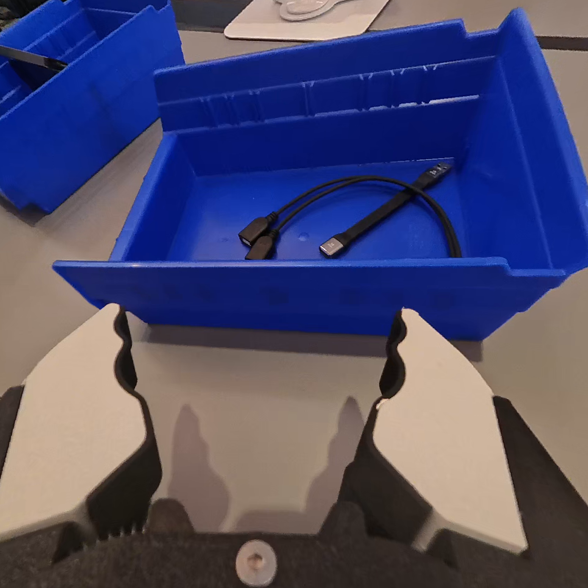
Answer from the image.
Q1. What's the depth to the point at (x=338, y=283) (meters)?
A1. 0.189 metres.

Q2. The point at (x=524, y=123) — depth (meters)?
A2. 0.231 metres.

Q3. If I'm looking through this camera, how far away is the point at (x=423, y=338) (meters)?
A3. 0.108 metres.

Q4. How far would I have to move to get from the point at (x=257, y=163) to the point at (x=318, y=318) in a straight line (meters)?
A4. 0.207 metres.

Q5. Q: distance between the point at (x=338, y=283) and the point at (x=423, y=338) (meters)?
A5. 0.084 metres.

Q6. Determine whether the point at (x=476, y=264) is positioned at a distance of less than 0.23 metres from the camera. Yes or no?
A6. Yes.

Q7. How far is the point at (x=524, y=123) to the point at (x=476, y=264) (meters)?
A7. 0.125 metres.

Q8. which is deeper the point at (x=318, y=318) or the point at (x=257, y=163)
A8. The point at (x=257, y=163).

